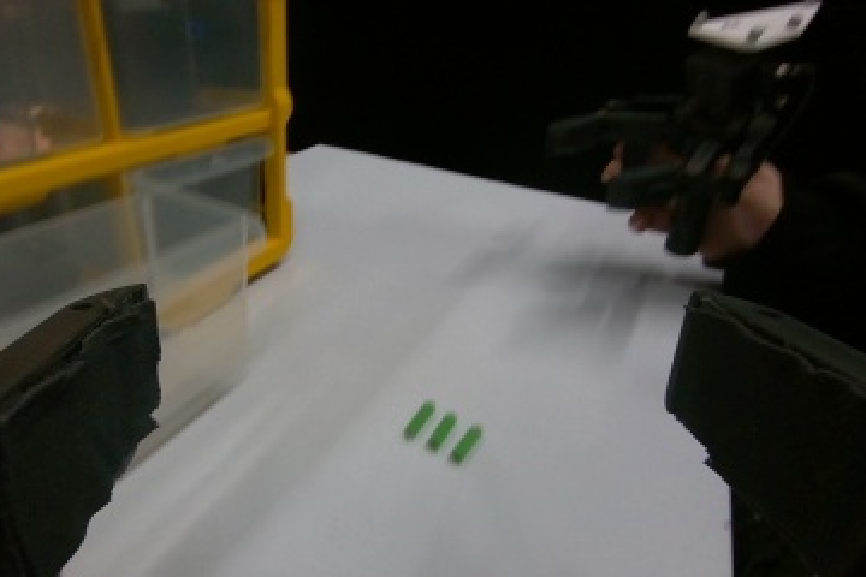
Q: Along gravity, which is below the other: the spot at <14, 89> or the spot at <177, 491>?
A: The spot at <177, 491>.
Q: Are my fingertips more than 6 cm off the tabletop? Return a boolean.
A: True.
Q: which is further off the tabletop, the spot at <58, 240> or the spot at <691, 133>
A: The spot at <691, 133>.
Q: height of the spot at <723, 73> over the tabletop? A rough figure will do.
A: 16 cm.
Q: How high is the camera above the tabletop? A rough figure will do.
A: 20 cm.
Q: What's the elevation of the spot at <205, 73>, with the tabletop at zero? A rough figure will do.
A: 15 cm.
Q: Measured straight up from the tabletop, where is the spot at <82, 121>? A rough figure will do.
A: 13 cm.
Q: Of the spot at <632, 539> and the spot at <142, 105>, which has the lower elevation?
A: The spot at <632, 539>.
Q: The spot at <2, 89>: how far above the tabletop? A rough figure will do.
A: 15 cm.
